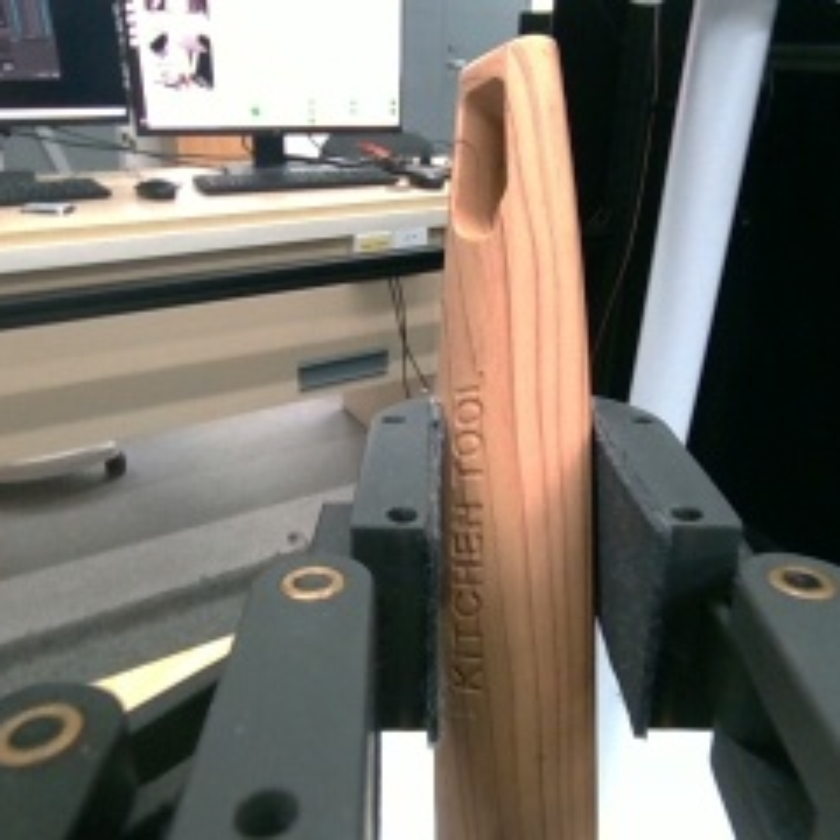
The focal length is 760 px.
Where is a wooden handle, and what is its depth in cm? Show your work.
Pixel: (516, 750)
Edge pixels: (446, 437), (589, 437)
Size in pixels = 589 - 446 = 143 px
True size ≈ 1.8 cm
Distance from the camera = focal length · true size / size in pixels = 760 · 1.8 / 143 = 9.6 cm
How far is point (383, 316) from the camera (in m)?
1.64
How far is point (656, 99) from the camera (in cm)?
129.6
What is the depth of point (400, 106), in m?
1.80
